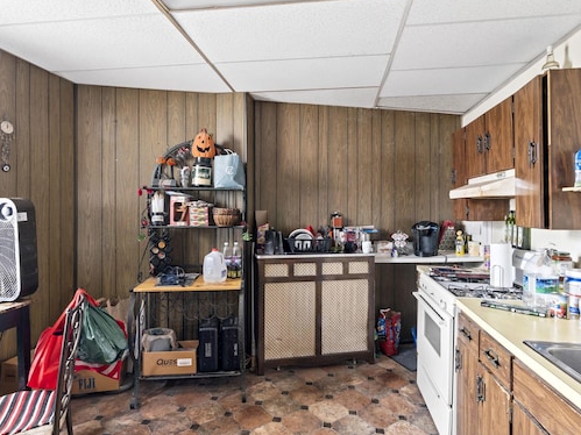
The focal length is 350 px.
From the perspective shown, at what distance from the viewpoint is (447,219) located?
351 centimetres

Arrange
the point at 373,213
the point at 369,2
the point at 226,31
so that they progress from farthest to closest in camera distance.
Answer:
the point at 373,213, the point at 226,31, the point at 369,2

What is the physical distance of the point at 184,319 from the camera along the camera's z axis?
2988 millimetres

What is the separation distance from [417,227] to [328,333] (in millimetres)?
1250

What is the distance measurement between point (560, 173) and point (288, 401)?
213 centimetres

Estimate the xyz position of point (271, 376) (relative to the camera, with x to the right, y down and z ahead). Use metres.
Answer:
(-0.15, 1.28, 2.81)

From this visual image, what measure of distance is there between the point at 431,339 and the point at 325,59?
1.95 m

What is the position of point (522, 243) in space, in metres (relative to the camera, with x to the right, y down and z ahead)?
(1.62, 0.18, 2.43)

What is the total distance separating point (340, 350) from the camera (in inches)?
116

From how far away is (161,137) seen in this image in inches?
117

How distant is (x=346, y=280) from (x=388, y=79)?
1.63m

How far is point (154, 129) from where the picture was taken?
2973 millimetres

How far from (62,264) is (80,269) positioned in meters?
0.17

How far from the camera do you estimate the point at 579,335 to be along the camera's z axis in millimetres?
1376

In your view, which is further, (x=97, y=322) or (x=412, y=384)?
(x=412, y=384)

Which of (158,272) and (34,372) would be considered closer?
(34,372)

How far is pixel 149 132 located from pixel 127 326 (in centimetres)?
158

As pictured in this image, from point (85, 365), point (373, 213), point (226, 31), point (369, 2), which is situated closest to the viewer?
point (369, 2)

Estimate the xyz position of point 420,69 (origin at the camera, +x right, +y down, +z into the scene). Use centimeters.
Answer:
(90, -102, 238)

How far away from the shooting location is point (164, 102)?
2974 mm

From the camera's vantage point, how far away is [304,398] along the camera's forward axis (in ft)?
8.12

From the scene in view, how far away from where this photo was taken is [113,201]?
9.69 feet

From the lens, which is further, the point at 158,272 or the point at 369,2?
the point at 158,272
